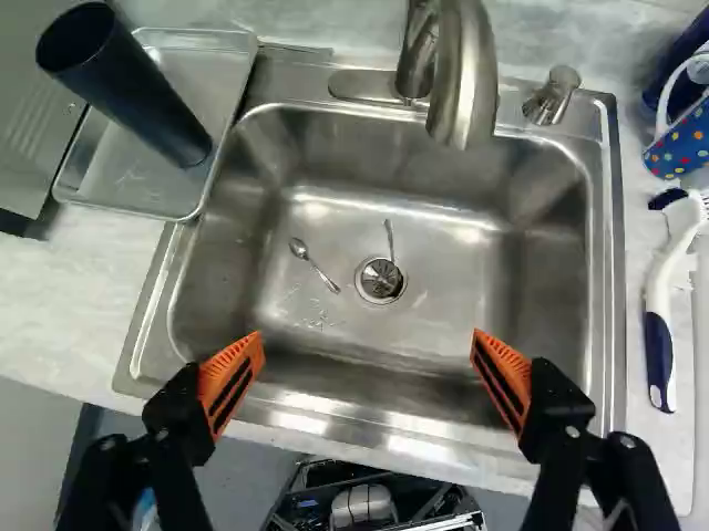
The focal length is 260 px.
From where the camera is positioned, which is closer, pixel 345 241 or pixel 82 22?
pixel 82 22

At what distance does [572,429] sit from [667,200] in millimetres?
428

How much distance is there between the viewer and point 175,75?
1.425 feet

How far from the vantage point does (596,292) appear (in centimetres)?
33.4

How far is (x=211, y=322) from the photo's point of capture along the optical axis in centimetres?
41.4

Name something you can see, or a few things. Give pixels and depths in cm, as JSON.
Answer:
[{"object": "curved faucet", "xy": [466, 79], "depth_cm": 17.6}, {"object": "white-handled brush", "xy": [663, 298], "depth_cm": 32.0}, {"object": "metal tray", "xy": [129, 178], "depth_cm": 39.1}, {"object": "tall dark cup", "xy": [129, 89], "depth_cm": 26.6}, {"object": "steel sink", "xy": [398, 322], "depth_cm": 54.2}]

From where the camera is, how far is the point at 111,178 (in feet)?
1.286

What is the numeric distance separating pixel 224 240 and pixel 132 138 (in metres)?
0.206

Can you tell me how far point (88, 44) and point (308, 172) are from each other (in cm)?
34.0

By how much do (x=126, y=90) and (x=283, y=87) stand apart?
22.0 cm

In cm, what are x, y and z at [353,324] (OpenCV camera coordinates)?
(-2.2, 10.0, 54.7)

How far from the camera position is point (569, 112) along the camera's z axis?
392 millimetres

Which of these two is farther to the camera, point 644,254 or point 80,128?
point 80,128

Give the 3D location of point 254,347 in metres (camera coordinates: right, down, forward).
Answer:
(-0.072, 0.047, 0.172)

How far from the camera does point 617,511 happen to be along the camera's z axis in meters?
0.087

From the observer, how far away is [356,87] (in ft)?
1.326

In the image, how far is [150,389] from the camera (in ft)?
1.103

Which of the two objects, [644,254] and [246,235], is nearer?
[644,254]
